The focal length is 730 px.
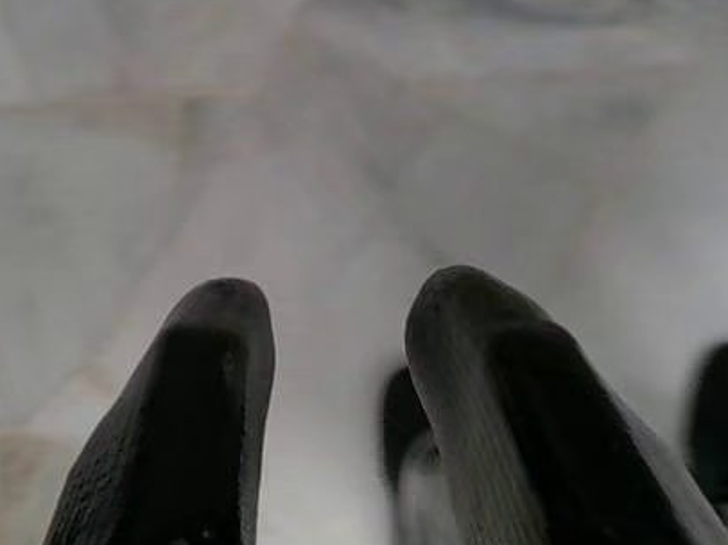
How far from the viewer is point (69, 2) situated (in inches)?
30.54

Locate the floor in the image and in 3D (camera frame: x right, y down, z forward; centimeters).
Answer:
(69, 92), at (-32.1, -19.6, 76.9)

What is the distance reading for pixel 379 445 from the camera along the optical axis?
0.686 metres

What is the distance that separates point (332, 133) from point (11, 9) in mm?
398

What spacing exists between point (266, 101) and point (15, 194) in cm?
29.5

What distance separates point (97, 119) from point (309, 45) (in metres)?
0.240

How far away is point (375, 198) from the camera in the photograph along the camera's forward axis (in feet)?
2.284

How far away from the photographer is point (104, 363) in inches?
28.23

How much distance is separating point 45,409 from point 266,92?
392mm

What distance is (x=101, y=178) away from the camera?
2.478ft

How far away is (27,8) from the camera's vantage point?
776 millimetres

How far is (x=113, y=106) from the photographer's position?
764 millimetres

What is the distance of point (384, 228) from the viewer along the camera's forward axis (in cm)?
69.1

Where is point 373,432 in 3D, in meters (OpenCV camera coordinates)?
(0.008, 0.148, 0.686)

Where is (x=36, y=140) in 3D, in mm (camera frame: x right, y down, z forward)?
(-356, -143, 768)
